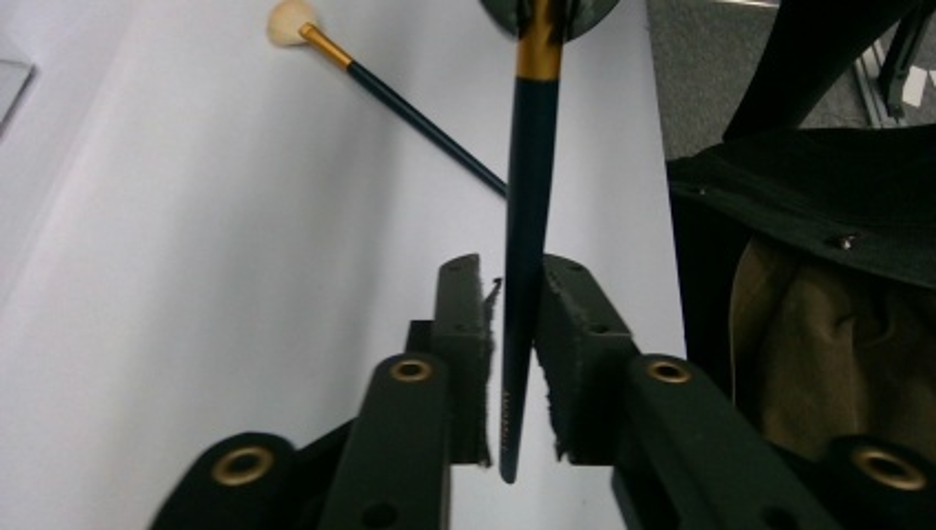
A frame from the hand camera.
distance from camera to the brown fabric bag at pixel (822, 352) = 24.9 cm.
